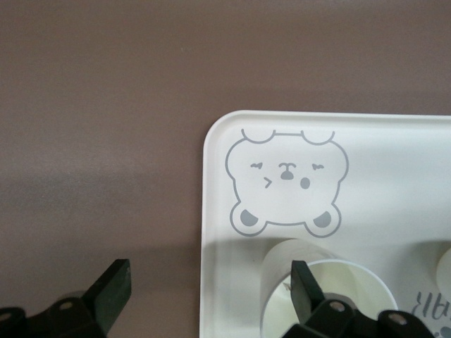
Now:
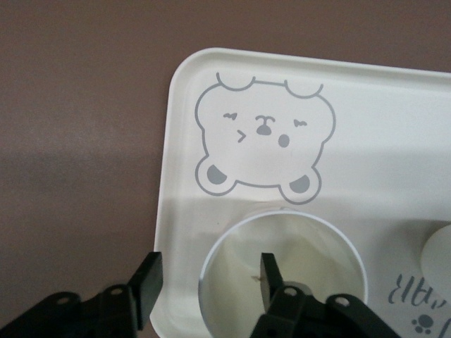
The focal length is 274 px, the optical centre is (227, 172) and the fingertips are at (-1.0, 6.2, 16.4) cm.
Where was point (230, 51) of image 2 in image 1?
[254, 112]
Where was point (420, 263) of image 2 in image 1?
[435, 280]
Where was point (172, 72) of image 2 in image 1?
[202, 131]
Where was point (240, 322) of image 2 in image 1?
out of view
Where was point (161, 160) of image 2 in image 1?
[201, 209]
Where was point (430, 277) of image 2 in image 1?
[446, 292]
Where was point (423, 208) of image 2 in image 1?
[433, 232]
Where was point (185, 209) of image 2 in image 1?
[224, 250]
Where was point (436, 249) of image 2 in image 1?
[448, 267]
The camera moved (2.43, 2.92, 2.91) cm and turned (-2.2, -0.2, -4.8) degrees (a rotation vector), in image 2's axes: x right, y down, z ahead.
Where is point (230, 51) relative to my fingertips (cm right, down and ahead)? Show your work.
In image 1: (254, 112)
Lens distortion: small
Without the rotation = (254, 112) rotated by (2.2, 0.2, 4.8) degrees = (261, 103)
Shift in y = 103 - 51 = 52 px
Pixels from centre = 103 - 172 = -69 px
Depth = (focal length × move down - pixels from centre × move ahead) / shift = (274 × 2.92 - (-69) × 2.91) / 52 = (800.08 - (-200.79)) / 52 = 1000.87 / 52 = 19.2 cm
Right of the camera = (x - centre x) × depth / focal length = (230 - 227) × 19.2 / 274 = 0.2 cm
Down from the camera = (y - centre y) × depth / focal length = (51 - 172) × 19.2 / 274 = -8.5 cm
Offset = (right, down, depth) - fingertips = (0.2, -8.5, 19.2) - (-1.0, 6.2, 16.4) = (1.2, -14.7, 2.8) cm
Between the fingers? no
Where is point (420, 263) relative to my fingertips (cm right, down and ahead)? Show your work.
In image 1: (435, 280)
Lens distortion: small
Without the rotation = (435, 280) rotated by (2.2, 0.2, 4.8) degrees = (424, 285)
Shift in y = 285 - 263 = 22 px
Pixels from centre = 285 - 172 = 113 px
Depth = (focal length × move down - pixels from centre × move ahead) / shift = (274 × 2.92 - 113 × 2.91) / 22 = (800.08 - 328.83) / 22 = 471.25 / 22 = 21.4 cm
Right of the camera ≈ 15.2 cm
Down from the camera ≈ 7.2 cm
Offset = (right, down, depth) - fingertips = (15.2, 7.2, 21.4) - (-1.0, 6.2, 16.4) = (16.2, 1.0, 5.0) cm
Between the fingers? no
